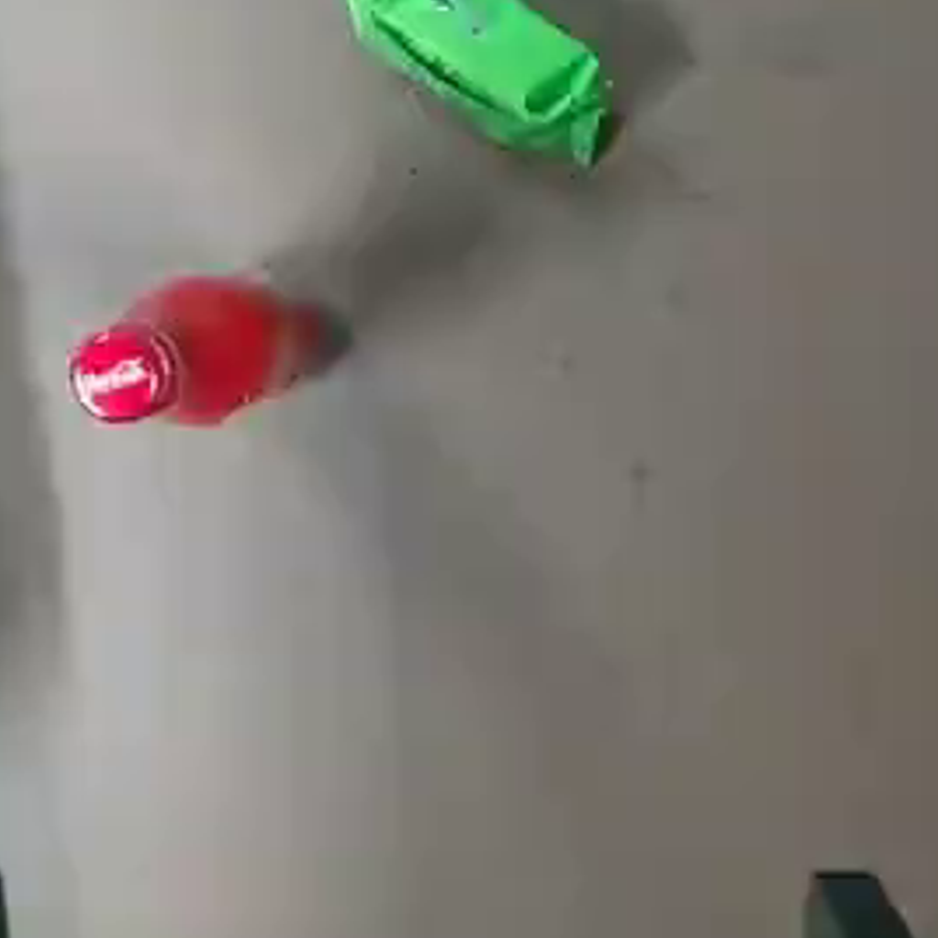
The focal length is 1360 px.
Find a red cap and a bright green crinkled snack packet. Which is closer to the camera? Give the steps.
Red cap: at (124, 369), depth ≈ 39.0 cm
Bright green crinkled snack packet: at (435, 19), depth ≈ 50.2 cm
Compare the depths: 39.0 < 50.2
Closer to the camera: red cap
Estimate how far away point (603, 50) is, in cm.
55.0
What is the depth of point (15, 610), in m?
0.598
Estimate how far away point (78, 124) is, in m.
0.570
